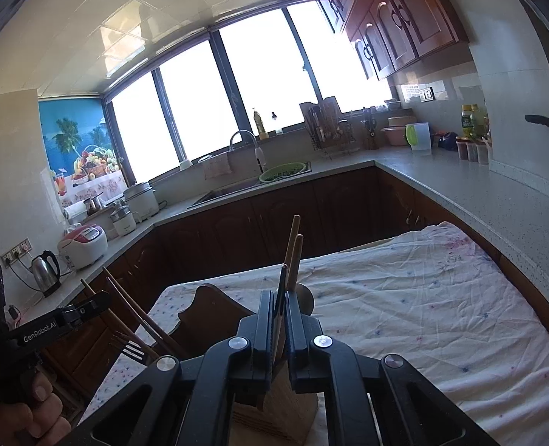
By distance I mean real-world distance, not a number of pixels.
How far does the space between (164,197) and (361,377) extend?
86.54 inches

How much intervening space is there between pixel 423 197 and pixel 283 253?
91.4cm

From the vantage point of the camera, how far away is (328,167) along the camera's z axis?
1244 millimetres

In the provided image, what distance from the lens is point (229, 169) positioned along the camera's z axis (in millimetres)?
1781

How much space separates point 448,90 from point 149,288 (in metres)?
2.106

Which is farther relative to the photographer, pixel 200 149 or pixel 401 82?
pixel 200 149

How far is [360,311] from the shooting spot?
334 mm

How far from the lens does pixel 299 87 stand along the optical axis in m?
1.670

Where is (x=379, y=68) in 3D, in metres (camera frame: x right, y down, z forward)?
(0.655, -0.986, 1.122)

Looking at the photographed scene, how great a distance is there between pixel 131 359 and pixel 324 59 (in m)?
2.154

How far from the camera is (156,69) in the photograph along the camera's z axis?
1688 mm

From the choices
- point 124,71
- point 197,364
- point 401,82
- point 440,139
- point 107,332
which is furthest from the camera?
point 124,71

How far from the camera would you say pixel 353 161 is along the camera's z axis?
1.220 m

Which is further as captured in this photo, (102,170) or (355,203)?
(102,170)

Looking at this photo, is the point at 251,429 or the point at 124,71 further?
the point at 124,71

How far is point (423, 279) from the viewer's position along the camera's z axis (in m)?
0.339

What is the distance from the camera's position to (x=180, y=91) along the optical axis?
1788 millimetres

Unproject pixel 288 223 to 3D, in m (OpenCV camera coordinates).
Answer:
(0.079, 0.001, 1.320)

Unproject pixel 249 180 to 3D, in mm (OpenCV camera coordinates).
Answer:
(-176, -304, 1658)

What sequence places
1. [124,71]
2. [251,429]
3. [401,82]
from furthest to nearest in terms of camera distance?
1. [124,71]
2. [401,82]
3. [251,429]

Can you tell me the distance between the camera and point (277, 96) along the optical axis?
171.9 centimetres

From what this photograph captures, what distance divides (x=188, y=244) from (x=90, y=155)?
1.387 meters

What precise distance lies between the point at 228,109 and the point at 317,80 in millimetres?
793
